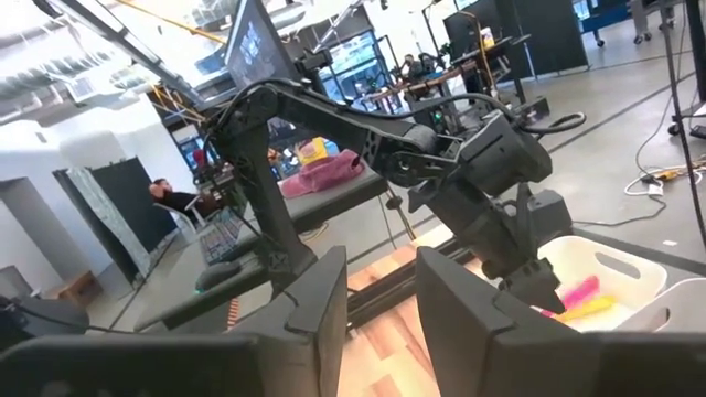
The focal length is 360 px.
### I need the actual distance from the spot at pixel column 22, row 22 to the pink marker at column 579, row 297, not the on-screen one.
478.5 centimetres

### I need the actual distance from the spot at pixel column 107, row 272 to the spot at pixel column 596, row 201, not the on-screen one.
547.0 centimetres

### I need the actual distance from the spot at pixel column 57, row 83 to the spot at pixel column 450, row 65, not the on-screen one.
460.9 centimetres

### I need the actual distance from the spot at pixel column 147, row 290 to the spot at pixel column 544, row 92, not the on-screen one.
582.9 centimetres

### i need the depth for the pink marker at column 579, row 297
45.4 centimetres

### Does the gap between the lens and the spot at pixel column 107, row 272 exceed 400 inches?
no

